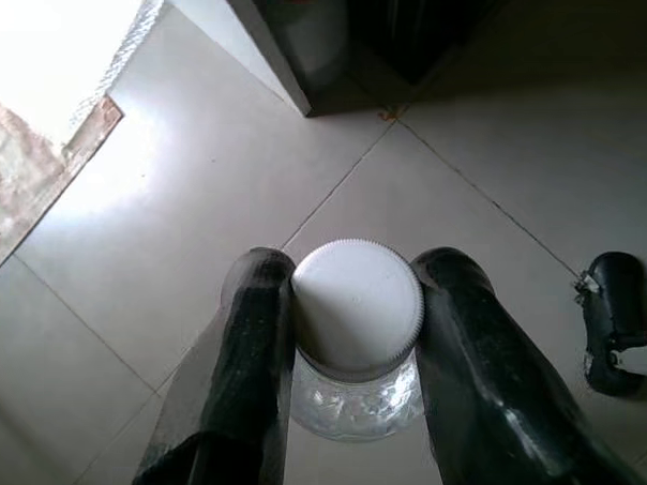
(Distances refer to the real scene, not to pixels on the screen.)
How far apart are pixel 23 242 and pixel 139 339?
0.265m

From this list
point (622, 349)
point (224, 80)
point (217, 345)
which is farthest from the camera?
point (224, 80)

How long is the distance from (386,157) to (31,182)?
23.31 inches

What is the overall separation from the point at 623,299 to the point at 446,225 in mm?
248

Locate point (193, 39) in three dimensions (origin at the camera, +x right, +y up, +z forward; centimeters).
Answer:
(-20.3, 31.8, 66.9)

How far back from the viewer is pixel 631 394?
0.597 m

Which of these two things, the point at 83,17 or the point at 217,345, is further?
the point at 83,17

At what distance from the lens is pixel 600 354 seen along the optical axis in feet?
1.891

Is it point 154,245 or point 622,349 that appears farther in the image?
point 154,245

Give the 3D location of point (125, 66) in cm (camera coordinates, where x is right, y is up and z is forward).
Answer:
(-31.7, 28.2, 68.7)

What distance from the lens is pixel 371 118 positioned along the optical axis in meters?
0.644

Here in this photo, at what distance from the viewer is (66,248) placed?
2.359 ft

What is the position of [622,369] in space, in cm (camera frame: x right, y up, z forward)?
(38.7, -16.5, 55.4)

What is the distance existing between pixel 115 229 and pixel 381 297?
71.7cm

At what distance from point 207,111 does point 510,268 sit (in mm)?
517

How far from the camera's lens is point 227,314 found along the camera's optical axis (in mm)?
70

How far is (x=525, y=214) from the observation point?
2.037ft

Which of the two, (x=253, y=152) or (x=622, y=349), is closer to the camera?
(x=622, y=349)

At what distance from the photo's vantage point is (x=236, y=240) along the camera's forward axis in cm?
68.1

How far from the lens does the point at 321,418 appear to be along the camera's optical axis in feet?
0.355

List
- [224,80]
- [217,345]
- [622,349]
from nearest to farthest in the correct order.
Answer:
[217,345] → [622,349] → [224,80]

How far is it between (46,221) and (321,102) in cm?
50.2

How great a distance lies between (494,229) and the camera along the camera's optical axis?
2.059ft
